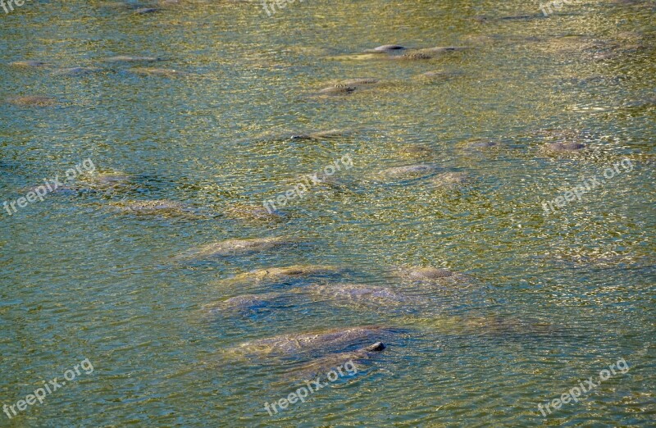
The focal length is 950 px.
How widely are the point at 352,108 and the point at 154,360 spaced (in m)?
9.88

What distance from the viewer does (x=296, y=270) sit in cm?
1142

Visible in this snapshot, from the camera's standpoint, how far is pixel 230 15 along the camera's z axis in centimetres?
2712

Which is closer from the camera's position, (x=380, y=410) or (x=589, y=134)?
(x=380, y=410)

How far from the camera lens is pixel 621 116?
56.7 ft

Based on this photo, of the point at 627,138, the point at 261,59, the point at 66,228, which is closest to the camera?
the point at 66,228

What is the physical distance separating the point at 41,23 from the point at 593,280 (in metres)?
20.3

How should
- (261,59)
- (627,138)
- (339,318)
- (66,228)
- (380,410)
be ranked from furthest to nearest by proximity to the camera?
(261,59)
(627,138)
(66,228)
(339,318)
(380,410)

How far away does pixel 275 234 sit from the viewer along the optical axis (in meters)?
12.8

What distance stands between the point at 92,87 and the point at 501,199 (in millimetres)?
10551

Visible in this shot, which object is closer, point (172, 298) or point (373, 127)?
point (172, 298)

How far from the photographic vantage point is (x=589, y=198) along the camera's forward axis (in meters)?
13.8

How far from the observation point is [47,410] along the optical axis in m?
8.91

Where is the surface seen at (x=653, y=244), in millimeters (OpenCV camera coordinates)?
(4141, 391, 12086)

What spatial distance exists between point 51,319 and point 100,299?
2.11 ft

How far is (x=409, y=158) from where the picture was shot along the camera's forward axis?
15688 millimetres

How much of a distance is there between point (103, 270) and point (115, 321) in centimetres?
152

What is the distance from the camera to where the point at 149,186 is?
14.8 meters

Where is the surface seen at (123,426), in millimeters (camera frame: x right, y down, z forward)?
(-1828, 1901, 8500)

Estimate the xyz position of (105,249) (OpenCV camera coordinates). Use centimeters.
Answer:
(-293, 47, 1254)

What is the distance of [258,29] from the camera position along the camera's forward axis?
25.6 m

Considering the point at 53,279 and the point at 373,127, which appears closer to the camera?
the point at 53,279

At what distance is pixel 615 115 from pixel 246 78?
7.96 meters
